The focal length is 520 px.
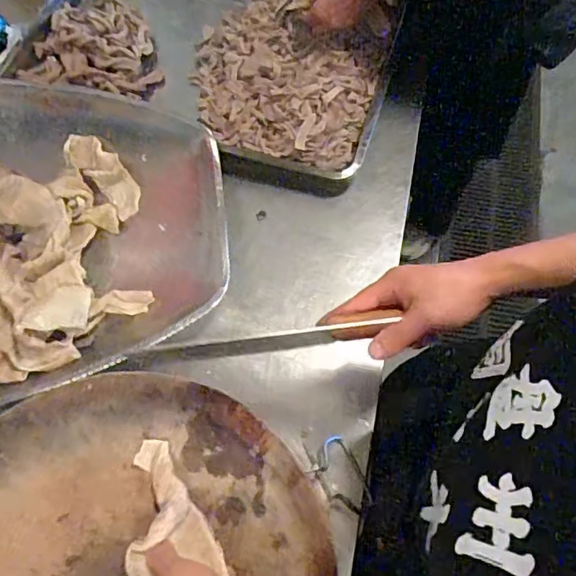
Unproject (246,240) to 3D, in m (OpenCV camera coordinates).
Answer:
(-0.052, -0.065, 0.700)

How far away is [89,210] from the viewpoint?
712mm

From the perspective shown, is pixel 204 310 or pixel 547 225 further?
pixel 547 225

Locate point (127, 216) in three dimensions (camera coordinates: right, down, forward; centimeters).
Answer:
(-20.9, -9.8, 71.5)

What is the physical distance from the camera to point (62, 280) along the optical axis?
626 millimetres

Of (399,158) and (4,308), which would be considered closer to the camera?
(4,308)

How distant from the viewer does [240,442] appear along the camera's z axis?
0.542 m

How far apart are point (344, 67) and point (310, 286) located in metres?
0.316

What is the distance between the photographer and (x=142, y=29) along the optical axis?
2.693ft

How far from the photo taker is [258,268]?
0.686m

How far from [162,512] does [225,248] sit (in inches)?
11.54

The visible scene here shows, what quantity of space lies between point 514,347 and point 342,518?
0.320 meters

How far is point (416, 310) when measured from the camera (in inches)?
16.75

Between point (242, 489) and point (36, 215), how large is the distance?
41.1cm

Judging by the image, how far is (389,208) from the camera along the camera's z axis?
2.308 ft

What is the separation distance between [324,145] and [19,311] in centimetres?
41.4

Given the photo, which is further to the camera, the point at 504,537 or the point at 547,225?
the point at 547,225

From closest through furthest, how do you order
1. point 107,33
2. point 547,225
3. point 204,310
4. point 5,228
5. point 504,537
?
point 504,537 < point 204,310 < point 5,228 < point 107,33 < point 547,225

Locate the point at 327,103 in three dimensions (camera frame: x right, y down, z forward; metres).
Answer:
(0.056, -0.260, 0.711)

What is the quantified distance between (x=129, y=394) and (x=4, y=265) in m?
0.207

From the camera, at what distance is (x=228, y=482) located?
0.532 meters

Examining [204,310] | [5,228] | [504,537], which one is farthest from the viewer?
[5,228]

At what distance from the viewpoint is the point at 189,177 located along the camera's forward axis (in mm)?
706
